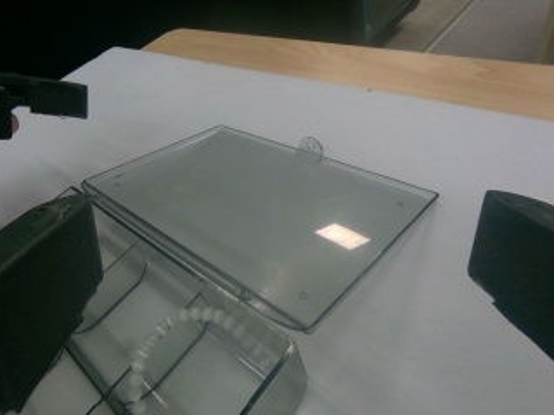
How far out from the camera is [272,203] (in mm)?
248

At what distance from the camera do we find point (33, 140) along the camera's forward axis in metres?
0.380

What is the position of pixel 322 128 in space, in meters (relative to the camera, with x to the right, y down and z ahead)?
(0.035, -0.060, 0.290)

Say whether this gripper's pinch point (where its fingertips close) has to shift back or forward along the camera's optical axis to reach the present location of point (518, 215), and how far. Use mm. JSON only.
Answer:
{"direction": "back", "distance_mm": 36}

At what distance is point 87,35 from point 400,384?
86.1cm

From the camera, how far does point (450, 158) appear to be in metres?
0.242

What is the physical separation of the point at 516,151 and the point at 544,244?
0.193 metres

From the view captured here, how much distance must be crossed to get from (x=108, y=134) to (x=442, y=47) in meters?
1.602

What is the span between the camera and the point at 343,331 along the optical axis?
18.1cm

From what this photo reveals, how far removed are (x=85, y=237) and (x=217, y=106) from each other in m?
0.292

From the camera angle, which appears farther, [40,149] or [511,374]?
[40,149]

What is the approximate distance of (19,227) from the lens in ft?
0.214

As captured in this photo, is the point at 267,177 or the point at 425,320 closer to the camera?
the point at 425,320

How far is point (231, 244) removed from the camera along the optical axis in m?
0.230

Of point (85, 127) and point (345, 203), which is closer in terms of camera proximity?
point (345, 203)

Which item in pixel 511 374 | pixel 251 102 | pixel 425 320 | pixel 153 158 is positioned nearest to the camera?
pixel 511 374

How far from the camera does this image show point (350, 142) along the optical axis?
27.3cm

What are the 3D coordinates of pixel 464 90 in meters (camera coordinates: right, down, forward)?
(0.156, -0.098, 0.321)

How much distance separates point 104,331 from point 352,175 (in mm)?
177

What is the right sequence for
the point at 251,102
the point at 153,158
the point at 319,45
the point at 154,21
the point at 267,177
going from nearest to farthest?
the point at 267,177, the point at 153,158, the point at 251,102, the point at 319,45, the point at 154,21

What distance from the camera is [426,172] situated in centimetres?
23.8

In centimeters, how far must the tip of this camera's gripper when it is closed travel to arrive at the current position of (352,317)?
9.2

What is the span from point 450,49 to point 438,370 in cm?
168.8

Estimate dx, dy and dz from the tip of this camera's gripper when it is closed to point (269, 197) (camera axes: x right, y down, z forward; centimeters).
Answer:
(-0.8, -1.3, 13.8)

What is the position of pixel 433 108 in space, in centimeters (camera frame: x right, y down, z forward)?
(11.3, -7.2, 27.9)

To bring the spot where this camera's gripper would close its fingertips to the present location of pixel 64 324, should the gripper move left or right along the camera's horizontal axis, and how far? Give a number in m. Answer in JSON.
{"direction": "left", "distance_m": 0.041}

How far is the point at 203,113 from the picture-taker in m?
0.345
